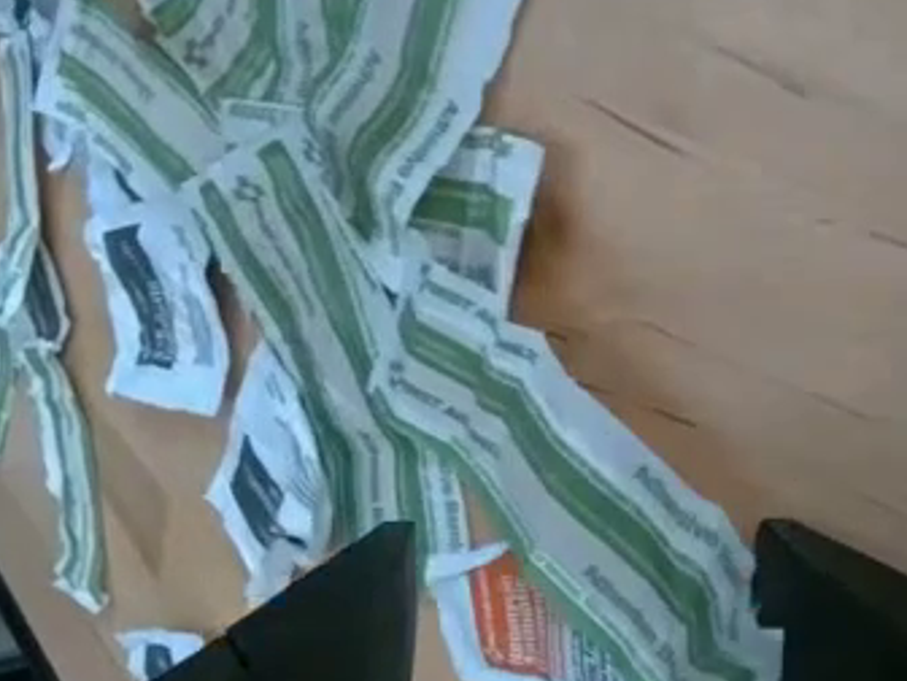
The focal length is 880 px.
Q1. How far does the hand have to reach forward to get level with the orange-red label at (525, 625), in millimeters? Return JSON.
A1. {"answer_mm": 21}

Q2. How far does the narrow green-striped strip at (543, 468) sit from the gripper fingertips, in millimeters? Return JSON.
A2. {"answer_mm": 21}

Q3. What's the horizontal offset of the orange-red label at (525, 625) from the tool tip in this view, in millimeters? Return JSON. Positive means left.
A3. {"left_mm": 10}

